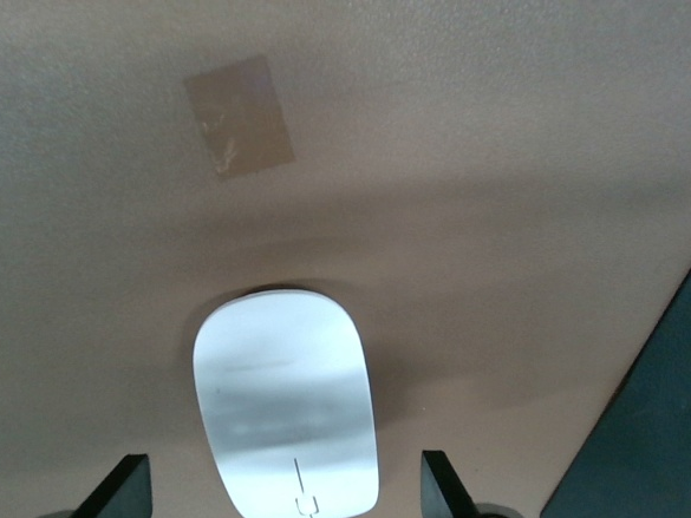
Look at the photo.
The sideways and vertical offset from the gripper's axis to the mouse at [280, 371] is 0.1 in left and 1.4 in up.
